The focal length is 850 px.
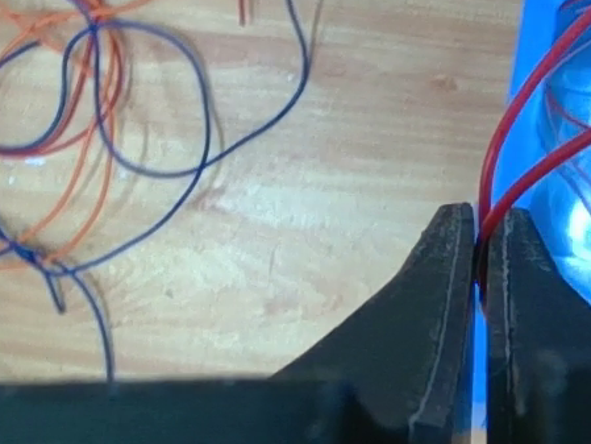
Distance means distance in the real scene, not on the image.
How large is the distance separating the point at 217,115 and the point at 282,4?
2.09 inches

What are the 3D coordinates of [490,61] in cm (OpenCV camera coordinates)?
(7.8, -6.4, 33.1)

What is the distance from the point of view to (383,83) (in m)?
0.343

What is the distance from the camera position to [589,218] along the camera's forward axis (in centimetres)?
33.1

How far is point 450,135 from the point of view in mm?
341

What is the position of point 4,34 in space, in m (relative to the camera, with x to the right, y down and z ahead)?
(-0.118, -0.079, 0.378)

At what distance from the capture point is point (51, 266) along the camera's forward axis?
0.391 metres

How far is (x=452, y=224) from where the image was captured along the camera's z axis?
131 mm

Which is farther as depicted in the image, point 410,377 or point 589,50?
point 589,50

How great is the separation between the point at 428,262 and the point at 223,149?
25.8cm

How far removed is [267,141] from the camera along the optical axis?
1.182 feet

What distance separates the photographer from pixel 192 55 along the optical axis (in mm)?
360

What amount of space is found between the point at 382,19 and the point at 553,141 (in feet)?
0.279

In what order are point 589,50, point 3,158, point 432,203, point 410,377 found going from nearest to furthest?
point 410,377 < point 589,50 < point 432,203 < point 3,158

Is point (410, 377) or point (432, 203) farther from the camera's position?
point (432, 203)

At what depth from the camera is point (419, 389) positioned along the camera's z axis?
0.074 meters

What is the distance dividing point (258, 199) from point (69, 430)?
1.083 ft

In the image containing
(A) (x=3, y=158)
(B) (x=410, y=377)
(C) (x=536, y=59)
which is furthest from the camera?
(A) (x=3, y=158)

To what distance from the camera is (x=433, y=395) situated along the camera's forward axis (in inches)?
2.84

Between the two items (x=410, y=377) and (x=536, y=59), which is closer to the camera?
(x=410, y=377)

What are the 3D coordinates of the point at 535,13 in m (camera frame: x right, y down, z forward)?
(0.064, -0.056, 0.218)

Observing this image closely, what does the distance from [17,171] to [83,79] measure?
0.050m

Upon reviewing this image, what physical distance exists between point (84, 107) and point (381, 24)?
129 millimetres
